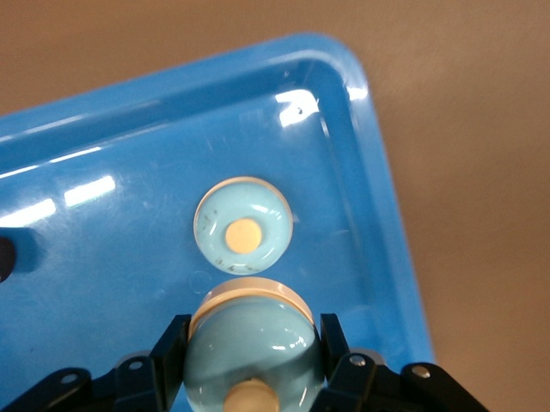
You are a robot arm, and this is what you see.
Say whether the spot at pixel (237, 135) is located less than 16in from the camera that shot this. yes
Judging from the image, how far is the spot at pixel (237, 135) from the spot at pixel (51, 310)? approximately 6.9in
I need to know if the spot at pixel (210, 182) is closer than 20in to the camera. yes
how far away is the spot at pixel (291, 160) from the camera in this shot approximately 8.9in
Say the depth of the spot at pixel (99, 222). approximately 8.7in
